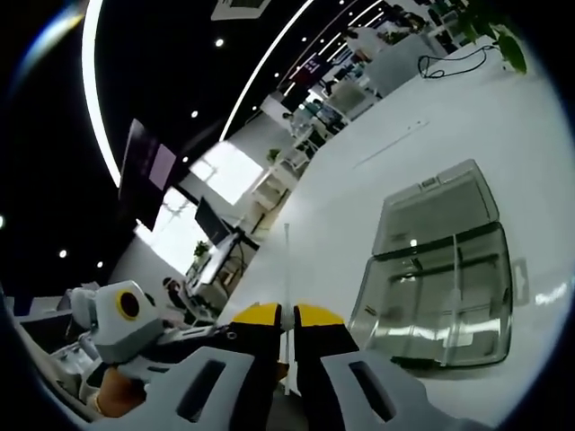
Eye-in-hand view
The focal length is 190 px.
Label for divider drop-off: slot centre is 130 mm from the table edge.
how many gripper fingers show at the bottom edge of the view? There are two gripper fingers.
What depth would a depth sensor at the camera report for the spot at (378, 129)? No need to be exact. That's 566 mm.
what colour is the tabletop White
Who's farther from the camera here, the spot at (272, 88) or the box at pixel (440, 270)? The spot at (272, 88) sits farther back.
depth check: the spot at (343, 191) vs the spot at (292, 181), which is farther The spot at (292, 181) lies farther out.
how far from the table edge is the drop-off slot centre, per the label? 130 mm
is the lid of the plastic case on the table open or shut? Open
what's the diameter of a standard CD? 120 mm
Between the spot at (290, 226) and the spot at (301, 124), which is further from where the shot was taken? The spot at (301, 124) is further.
